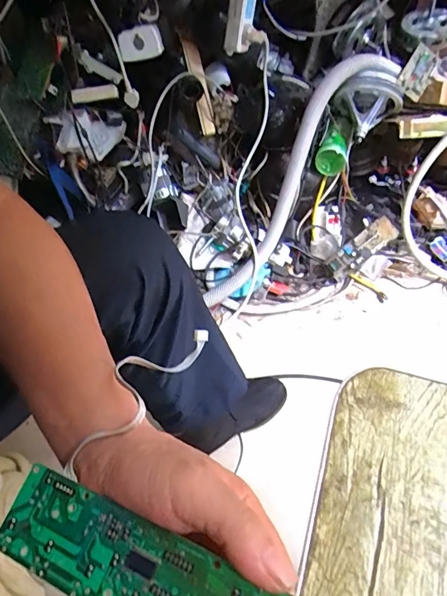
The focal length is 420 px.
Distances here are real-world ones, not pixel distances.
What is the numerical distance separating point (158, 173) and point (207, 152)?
16.4 centimetres

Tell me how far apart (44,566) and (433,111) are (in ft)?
3.320

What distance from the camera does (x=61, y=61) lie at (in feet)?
2.796

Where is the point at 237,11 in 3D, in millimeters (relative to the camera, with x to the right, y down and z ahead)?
(25, -517, 766)

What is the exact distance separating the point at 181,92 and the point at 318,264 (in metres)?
0.497

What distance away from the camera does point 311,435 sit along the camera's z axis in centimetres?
87.7

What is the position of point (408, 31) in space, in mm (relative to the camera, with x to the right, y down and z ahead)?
(413, -592, 943)

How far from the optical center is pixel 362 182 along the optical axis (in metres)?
1.098

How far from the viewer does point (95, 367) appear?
281mm

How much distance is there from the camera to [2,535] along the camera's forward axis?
23.5 cm

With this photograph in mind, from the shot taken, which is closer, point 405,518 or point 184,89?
point 405,518

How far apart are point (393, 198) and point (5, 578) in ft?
3.437

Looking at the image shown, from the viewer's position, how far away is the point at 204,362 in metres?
0.573

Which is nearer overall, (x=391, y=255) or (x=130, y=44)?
(x=130, y=44)

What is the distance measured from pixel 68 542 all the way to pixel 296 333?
76.7 centimetres

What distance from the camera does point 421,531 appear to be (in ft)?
0.858

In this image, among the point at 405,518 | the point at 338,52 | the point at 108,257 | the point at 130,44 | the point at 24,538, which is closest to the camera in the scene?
the point at 24,538

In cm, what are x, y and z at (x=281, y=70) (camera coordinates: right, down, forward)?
(13.8, -54.0, 100.9)

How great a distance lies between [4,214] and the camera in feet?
1.099

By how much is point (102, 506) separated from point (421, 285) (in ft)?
3.147

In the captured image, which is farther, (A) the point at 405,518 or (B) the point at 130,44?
(B) the point at 130,44

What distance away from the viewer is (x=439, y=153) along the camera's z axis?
91.1 cm

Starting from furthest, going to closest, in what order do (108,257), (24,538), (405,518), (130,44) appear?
(130,44) > (108,257) > (405,518) > (24,538)
